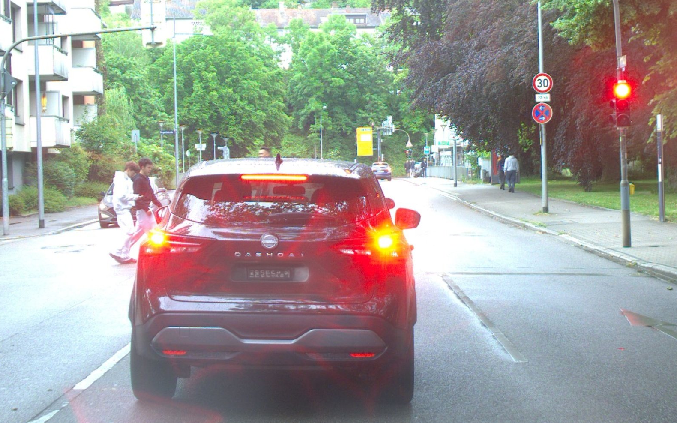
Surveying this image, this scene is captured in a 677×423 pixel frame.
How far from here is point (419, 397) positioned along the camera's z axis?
9026 mm

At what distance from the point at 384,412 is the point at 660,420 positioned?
1.75 m

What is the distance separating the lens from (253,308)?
8.81 m

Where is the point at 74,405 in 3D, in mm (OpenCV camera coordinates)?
(-1693, 1238, 9459)

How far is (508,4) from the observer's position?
5255 cm

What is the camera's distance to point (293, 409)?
361 inches

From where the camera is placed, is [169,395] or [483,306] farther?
[483,306]

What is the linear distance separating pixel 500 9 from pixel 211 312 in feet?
148

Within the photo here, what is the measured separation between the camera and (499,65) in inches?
2125

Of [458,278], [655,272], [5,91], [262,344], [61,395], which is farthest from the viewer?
[5,91]

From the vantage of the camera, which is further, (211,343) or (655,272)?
(655,272)

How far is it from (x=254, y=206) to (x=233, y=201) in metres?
0.15

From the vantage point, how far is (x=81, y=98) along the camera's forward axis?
68520 millimetres

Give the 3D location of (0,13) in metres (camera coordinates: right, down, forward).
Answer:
(-10.00, -5.81, 43.43)

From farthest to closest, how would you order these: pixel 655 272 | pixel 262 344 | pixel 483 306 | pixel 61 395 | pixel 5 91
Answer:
1. pixel 5 91
2. pixel 655 272
3. pixel 483 306
4. pixel 61 395
5. pixel 262 344

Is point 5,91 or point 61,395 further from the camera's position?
point 5,91

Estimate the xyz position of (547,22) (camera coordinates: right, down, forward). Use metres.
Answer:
(6.77, -6.06, 47.30)

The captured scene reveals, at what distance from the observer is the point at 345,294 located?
28.9ft

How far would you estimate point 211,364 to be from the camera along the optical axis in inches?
349

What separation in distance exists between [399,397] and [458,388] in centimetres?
149

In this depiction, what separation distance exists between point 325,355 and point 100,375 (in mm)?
2664

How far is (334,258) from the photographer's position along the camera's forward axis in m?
8.82

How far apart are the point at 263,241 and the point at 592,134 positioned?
48.6 m
